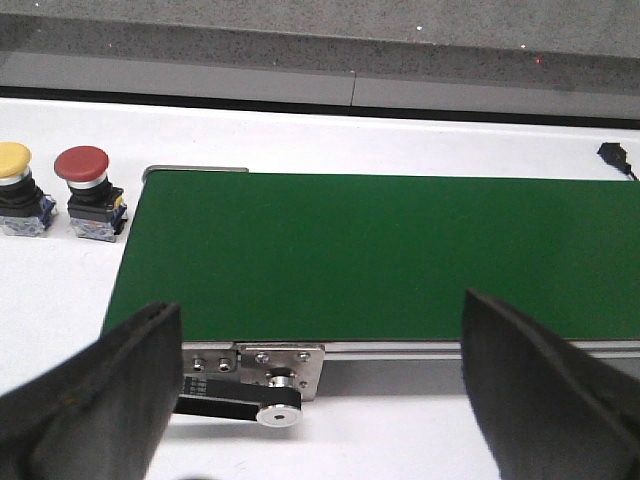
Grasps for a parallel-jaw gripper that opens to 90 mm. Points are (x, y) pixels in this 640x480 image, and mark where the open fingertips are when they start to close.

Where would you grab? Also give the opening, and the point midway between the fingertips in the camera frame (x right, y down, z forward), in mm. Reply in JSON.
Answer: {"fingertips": [[56, 182], [124, 198]], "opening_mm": 59, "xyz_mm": [-185, -22, 397]}

